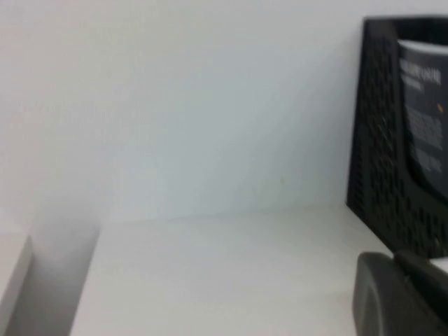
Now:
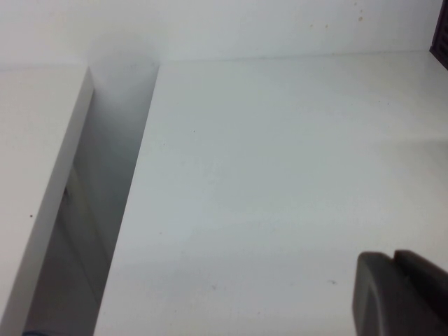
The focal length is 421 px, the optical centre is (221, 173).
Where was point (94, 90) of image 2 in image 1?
[32, 257]
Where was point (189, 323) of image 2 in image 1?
out of view
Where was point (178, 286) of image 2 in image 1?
out of view
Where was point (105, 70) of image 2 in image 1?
[45, 236]
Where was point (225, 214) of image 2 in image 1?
out of view
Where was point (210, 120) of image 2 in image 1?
[149, 284]
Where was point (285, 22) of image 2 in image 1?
[217, 186]
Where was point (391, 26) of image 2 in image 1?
[309, 186]
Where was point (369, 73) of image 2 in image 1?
[296, 229]
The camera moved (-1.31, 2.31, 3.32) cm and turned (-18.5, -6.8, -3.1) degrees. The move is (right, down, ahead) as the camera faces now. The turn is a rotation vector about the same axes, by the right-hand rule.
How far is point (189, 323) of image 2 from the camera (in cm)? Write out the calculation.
Match in image 1: out of view, so can't triangulate
Depth by eye ~ 28.8 cm
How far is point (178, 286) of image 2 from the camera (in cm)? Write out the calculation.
Match in image 1: out of view, so can't triangulate
Depth by eye ~ 31.2 cm
